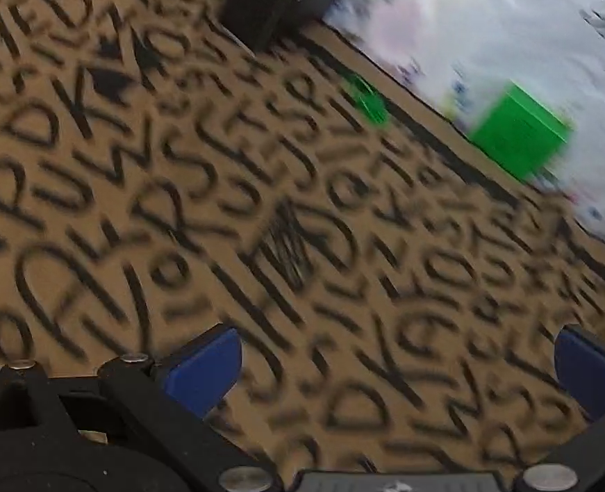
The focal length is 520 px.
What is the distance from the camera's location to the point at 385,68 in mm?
420

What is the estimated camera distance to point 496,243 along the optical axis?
1.146 ft

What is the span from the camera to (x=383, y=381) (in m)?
0.286

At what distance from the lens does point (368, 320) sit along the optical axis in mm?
298

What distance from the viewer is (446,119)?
395 mm

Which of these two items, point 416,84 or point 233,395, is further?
point 416,84

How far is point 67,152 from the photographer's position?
275mm

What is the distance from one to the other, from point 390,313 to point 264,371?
84 millimetres

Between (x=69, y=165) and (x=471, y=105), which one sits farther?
(x=471, y=105)

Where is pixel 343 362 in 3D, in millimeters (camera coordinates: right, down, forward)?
(22, 65, 284)

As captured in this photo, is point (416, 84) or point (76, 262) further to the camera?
point (416, 84)

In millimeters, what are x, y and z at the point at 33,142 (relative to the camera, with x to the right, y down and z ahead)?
(-160, -55, 269)

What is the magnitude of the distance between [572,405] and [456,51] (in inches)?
11.00

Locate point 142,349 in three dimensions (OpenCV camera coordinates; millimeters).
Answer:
(-83, 53, 253)

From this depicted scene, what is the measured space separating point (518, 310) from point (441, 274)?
0.211 feet

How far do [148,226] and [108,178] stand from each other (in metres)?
0.038

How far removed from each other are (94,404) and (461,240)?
0.960 ft

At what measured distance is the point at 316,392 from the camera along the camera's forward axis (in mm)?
273

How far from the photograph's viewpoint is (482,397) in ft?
0.975

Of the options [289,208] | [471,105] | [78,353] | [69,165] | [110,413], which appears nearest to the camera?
[110,413]

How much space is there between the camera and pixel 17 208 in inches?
10.00

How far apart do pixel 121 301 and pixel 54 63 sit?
161mm

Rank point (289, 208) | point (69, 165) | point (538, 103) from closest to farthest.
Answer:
point (69, 165)
point (289, 208)
point (538, 103)
